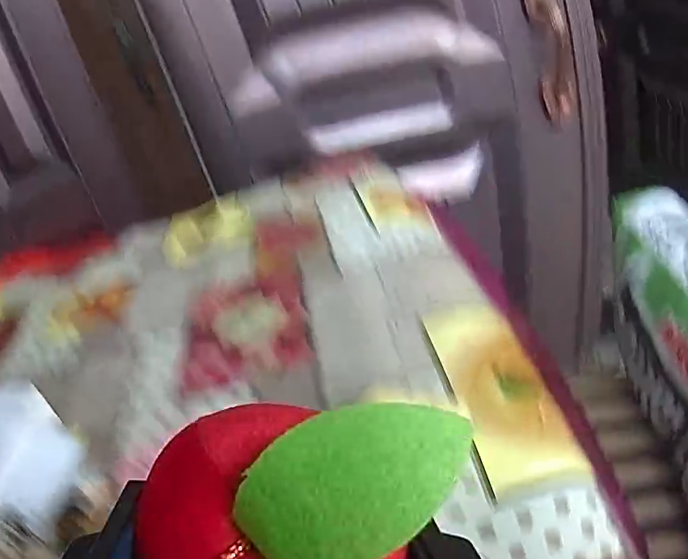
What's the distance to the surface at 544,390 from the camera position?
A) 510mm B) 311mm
B
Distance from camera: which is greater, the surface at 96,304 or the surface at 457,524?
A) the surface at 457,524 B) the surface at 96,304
B
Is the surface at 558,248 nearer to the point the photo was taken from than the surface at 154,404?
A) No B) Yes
A
